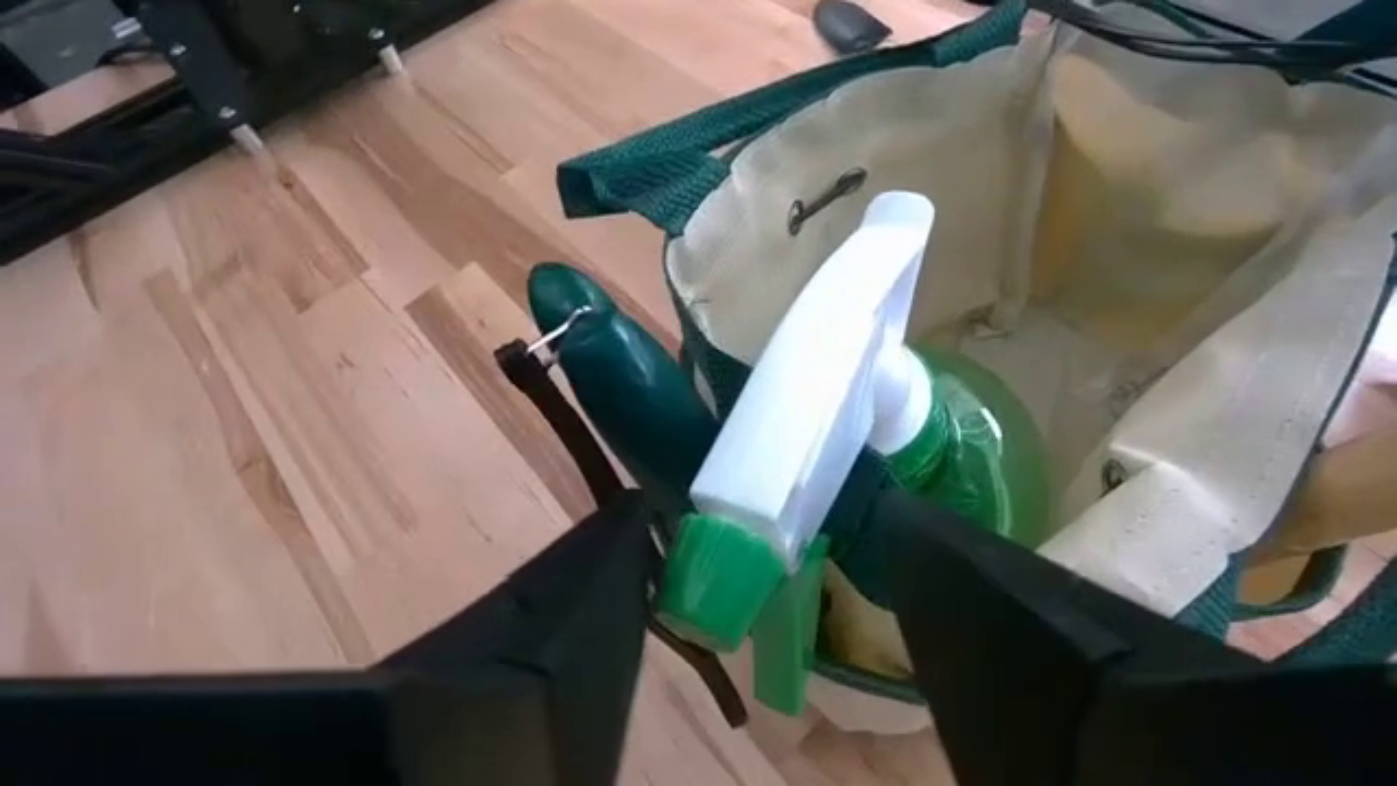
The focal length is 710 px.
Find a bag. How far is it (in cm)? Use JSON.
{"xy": [1157, 276], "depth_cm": 23.3}
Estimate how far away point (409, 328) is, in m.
0.356
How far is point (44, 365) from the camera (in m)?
0.375
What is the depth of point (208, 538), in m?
0.306
